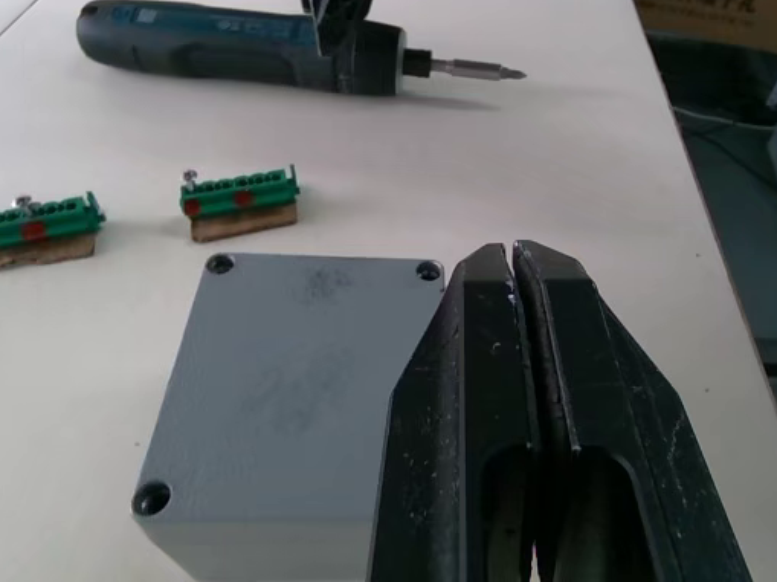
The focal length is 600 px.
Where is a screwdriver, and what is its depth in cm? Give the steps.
Location: (165, 38)
Edges: (76, 29), (524, 74)
Size in pixels = √((524 − 76)² + (74 − 29)²) = 450 px
Physical size ≈ 23.6 cm
Depth = focal length × physical size ÷ size in pixels = 600 × 23.6 ÷ 450 = 31.5 cm
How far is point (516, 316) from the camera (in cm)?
7.0
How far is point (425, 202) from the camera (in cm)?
27.8
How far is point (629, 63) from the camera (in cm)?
36.7
